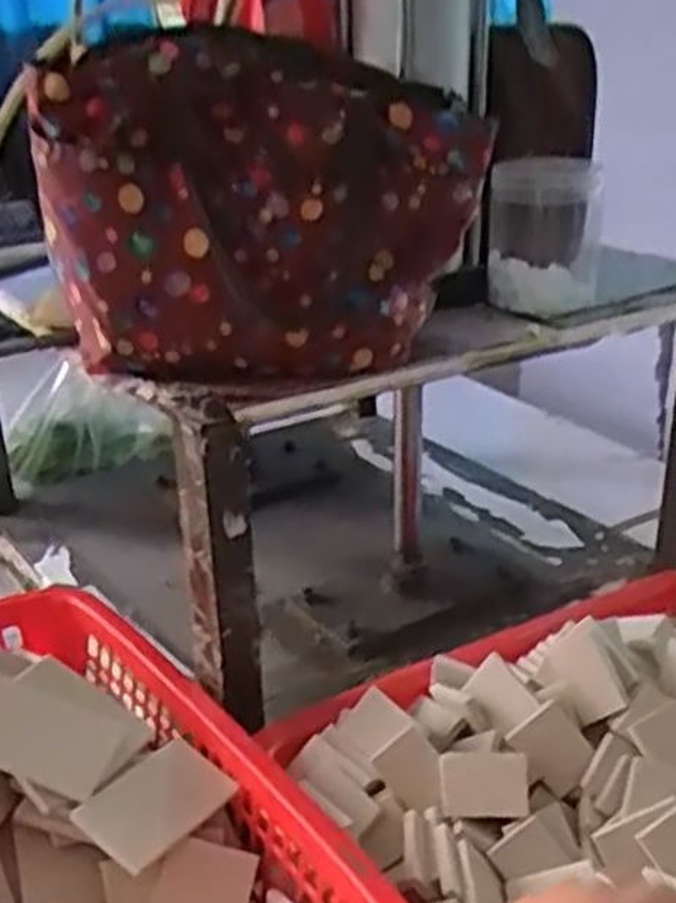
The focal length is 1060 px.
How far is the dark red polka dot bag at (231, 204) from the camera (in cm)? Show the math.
Edge pixels: (31, 159), (490, 159)
Actual size ≈ 28.4 cm
Size in pixels = 490 − 31 = 459 px
Distance from the camera = focal length × actual size ÷ size in pixels = 1060 × 28.4 ÷ 459 = 65.6 cm
